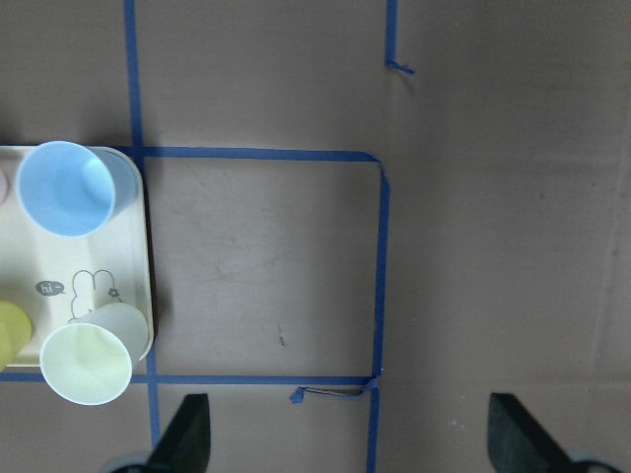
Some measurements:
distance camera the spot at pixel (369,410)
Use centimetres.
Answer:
Roughly 50.2 centimetres
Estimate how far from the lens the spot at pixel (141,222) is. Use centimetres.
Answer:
Roughly 45.3 centimetres
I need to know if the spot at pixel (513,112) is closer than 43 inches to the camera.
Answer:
Yes
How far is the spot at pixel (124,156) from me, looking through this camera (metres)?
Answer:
Roughly 0.431 metres
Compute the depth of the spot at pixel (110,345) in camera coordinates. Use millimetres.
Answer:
Roughly 475 millimetres
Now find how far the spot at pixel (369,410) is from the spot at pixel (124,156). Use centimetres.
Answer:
Roughly 36.5 centimetres
